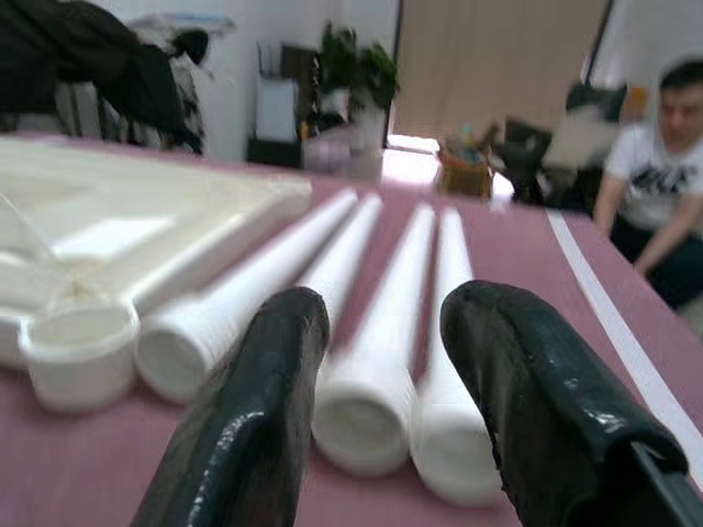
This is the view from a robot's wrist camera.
**Question:** For this image, determine the depth of point x=305, y=439.
A) 16cm
B) 3cm
C) 34cm
D) 7cm
**Answer:** D) 7cm

**Question:** For this image, determine the depth of point x=468, y=378.
A) 42cm
B) 19cm
C) 4cm
D) 9cm
**Answer:** D) 9cm

**Question:** For this image, determine the depth of point x=520, y=307.
A) 7cm
B) 11cm
C) 5cm
D) 3cm
**Answer:** A) 7cm

**Question:** For this image, determine the depth of point x=540, y=306.
A) 4cm
B) 7cm
**Answer:** B) 7cm

**Question:** For this image, determine the depth of point x=489, y=320.
A) 31cm
B) 60cm
C) 15cm
D) 8cm
**Answer:** D) 8cm

**Question:** For this image, determine the depth of point x=545, y=339.
A) 3cm
B) 7cm
C) 13cm
**Answer:** B) 7cm

